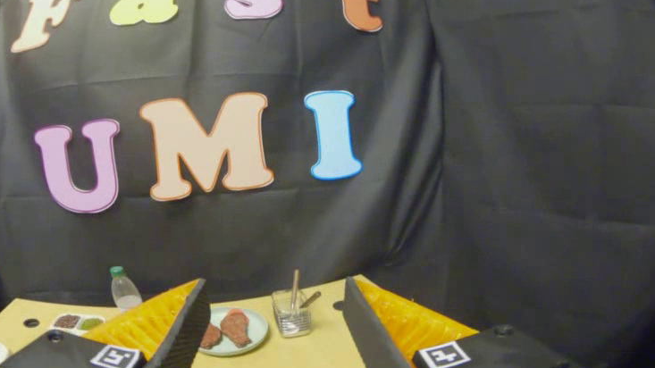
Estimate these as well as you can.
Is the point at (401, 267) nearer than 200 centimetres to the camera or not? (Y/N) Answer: Y.
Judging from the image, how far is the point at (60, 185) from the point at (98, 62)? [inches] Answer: ~17.5 inches.
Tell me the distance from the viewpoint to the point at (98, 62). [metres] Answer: ~0.600 metres.
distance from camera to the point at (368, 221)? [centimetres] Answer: ~94.0 centimetres.
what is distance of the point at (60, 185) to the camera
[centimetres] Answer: ~59.9 centimetres.
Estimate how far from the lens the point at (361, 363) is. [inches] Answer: ~19.6 inches.
